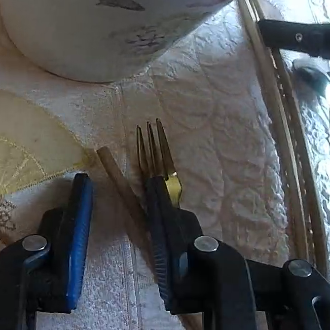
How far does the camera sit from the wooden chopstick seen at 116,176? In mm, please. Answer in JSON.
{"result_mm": 125}
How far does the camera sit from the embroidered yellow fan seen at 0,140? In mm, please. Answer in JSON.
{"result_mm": 105}
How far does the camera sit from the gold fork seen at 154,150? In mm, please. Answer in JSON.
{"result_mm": 135}
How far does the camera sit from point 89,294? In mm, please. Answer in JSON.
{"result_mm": 110}
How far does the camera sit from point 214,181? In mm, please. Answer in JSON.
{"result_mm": 146}
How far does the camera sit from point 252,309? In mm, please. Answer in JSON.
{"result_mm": 62}
